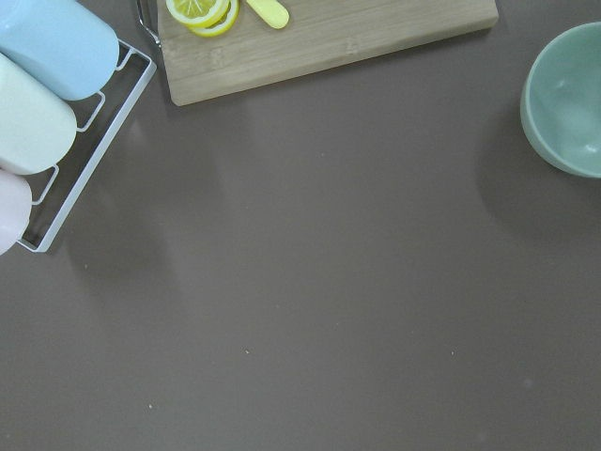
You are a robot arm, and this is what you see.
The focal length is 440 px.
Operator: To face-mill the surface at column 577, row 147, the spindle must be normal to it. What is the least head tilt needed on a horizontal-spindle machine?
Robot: 85°
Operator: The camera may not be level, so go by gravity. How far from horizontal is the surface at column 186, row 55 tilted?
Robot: 2°
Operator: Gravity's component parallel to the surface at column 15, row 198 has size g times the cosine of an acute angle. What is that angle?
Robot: 20°
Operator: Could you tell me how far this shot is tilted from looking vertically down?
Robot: 7°
